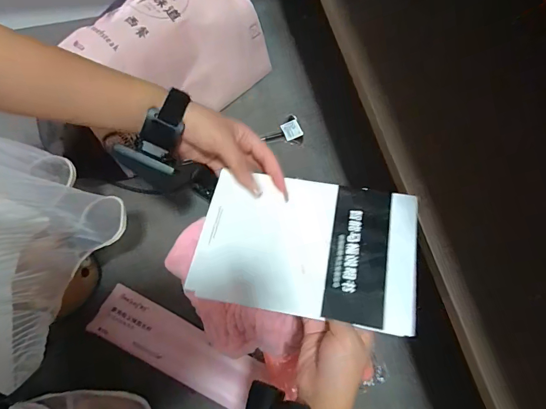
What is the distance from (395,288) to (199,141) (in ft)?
0.784

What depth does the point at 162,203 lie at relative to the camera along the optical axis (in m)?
0.569

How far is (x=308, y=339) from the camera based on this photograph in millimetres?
357

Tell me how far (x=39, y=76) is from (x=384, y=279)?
34.5 centimetres

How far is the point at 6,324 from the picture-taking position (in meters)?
0.325

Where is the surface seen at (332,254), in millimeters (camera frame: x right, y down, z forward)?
(58, 49, 349)

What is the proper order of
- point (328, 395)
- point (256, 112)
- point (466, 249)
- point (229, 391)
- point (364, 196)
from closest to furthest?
point (328, 395) → point (364, 196) → point (229, 391) → point (466, 249) → point (256, 112)

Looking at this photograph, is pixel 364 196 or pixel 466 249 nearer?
pixel 364 196

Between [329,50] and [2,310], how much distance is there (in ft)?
1.902

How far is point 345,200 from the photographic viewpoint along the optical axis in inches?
14.72

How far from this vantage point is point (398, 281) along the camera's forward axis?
0.334m

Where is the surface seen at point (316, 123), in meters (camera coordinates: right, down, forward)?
(0.078, -0.144, 0.641)

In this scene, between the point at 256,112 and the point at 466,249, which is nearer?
the point at 466,249

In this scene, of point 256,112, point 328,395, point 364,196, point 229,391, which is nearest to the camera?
point 328,395

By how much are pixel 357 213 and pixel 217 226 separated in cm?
14.3

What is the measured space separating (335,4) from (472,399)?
2.008 ft

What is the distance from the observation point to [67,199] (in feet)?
1.305

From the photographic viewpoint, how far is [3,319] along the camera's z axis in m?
0.322

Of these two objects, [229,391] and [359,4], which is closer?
[229,391]

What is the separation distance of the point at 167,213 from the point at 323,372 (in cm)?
35.8

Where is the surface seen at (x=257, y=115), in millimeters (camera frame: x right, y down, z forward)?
(-27, -154, 624)

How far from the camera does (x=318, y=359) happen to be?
1.057 feet

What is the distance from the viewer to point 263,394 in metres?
0.348
